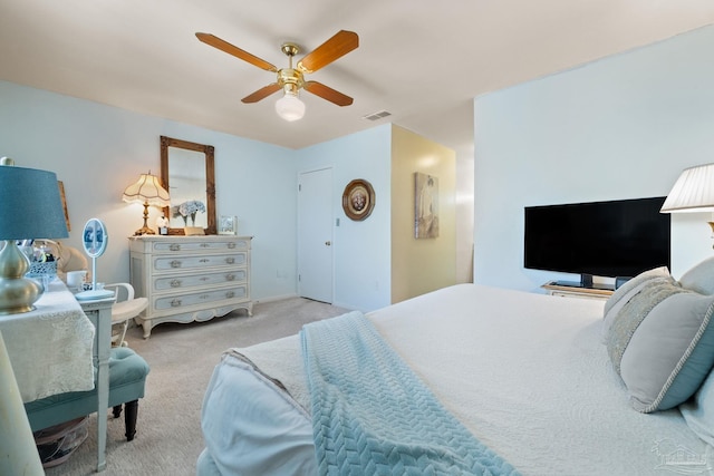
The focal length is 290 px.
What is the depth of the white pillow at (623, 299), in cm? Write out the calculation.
Endpoints: (668, 268), (602, 335)
Physical size ≈ 39.5 cm
Size in the image = √((668 - 602)² + (335 - 268)²) = 94 px
Depth = focal length · physical size / size in the image = 290 · 39.5 / 94 = 121.9 cm
